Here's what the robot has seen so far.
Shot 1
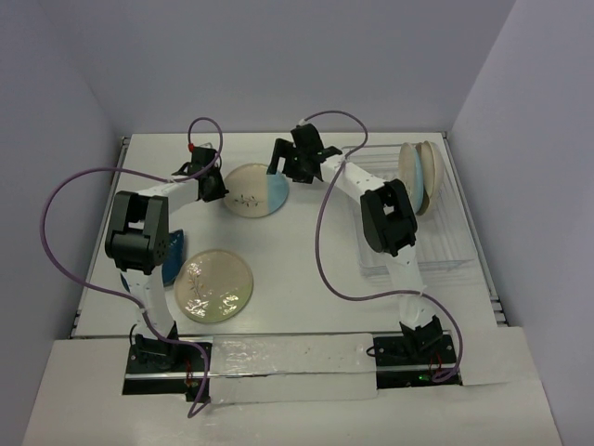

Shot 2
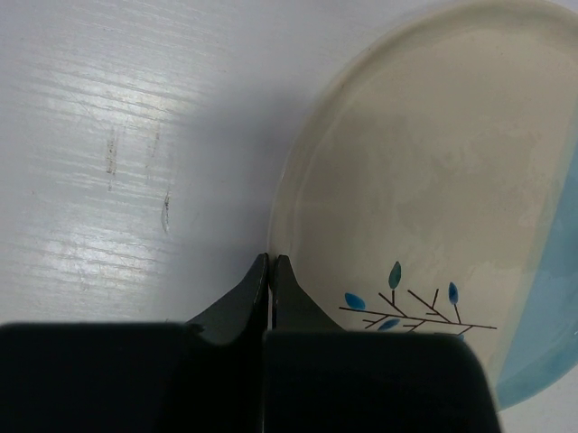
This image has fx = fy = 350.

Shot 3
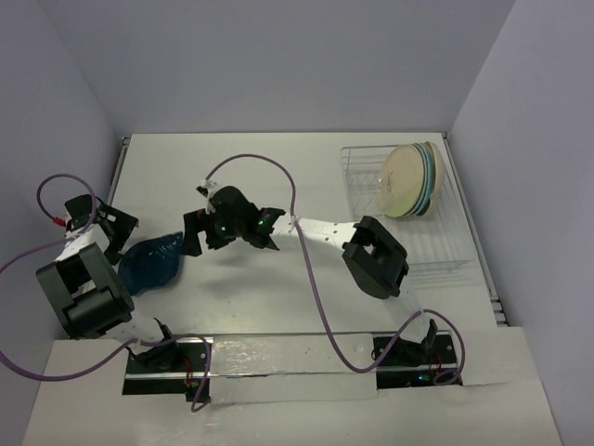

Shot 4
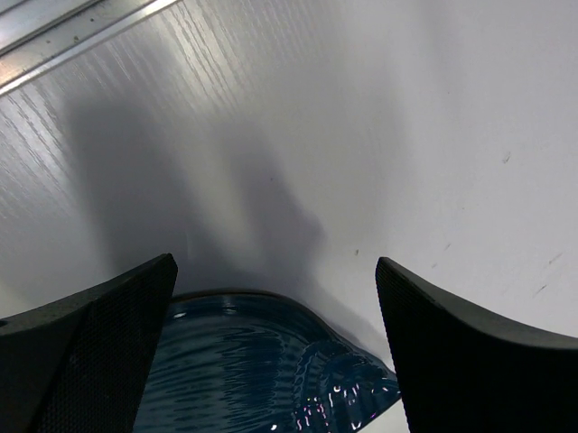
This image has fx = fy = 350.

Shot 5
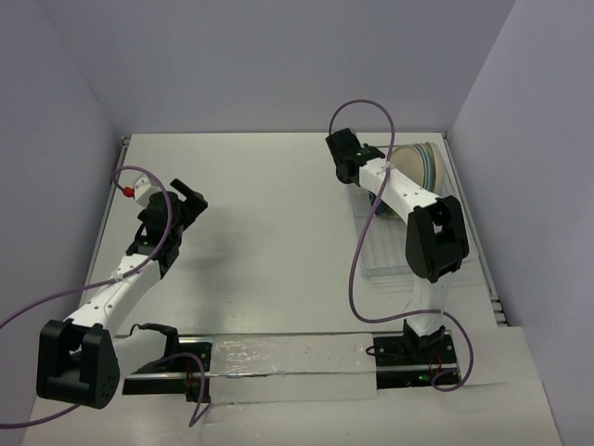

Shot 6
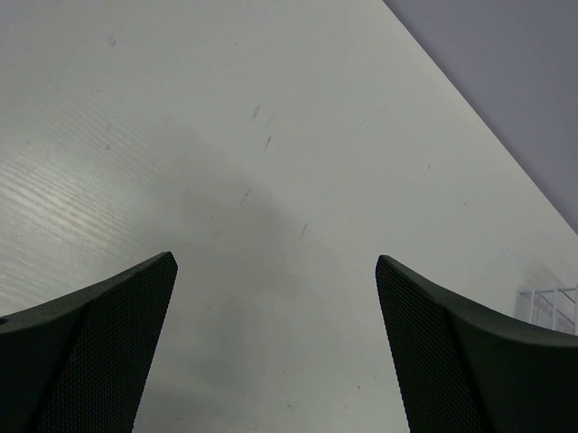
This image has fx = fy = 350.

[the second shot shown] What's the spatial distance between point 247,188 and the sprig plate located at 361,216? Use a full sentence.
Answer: Taking depth into account, point 247,188 and the sprig plate located at 361,216 are 0.053 m apart.
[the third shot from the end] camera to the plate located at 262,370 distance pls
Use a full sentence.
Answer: The plate located at 262,370 is at a depth of 0.192 m.
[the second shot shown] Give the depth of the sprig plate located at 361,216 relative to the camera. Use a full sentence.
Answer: The sprig plate located at 361,216 is at a depth of 0.161 m.
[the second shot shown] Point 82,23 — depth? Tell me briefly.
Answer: Point 82,23 lies at roughly 0.123 m from the camera.
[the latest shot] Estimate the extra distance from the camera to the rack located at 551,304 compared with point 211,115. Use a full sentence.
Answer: The offset in depth of the rack located at 551,304 relative to point 211,115 is 0.255 m.
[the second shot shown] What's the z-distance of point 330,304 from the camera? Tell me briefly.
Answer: The z-distance from the camera to point 330,304 is 0.168 m.
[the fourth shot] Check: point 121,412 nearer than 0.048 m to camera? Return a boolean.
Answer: False
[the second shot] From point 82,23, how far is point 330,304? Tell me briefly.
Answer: The distance from point 82,23 to point 330,304 is 0.150 m.
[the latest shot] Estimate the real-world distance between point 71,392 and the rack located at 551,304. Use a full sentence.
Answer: The distance of point 71,392 from the rack located at 551,304 is about 0.667 m.
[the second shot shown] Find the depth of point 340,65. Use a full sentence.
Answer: The estimated depth of point 340,65 from the camera is 0.143 m.
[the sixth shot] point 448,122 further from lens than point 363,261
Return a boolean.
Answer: True
